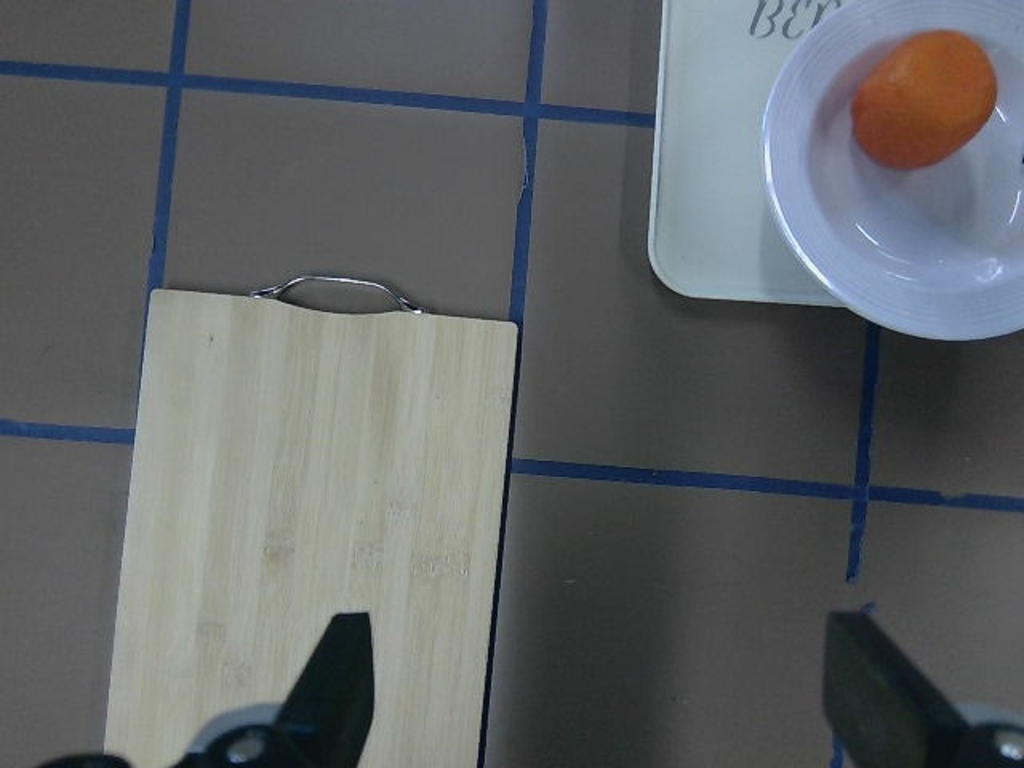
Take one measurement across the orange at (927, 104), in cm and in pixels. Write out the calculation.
Actual span ≈ 6.9 cm
Opposite edges: (883, 60), (966, 142)
Span in the image = √((966 − 883)² + (142 − 60)²) = 117 px
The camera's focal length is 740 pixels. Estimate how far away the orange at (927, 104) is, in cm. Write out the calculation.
Distance = focal length × actual span ÷ span in the image = 740 × 6.9 ÷ 117 = 43.6 cm
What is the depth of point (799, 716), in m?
0.491
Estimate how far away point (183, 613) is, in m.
0.480
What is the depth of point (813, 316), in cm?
50.1
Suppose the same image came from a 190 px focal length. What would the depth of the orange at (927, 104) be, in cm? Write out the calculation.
Distance = focal length × actual span ÷ span in the image = 190 × 6.9 ÷ 117 = 11.2 cm
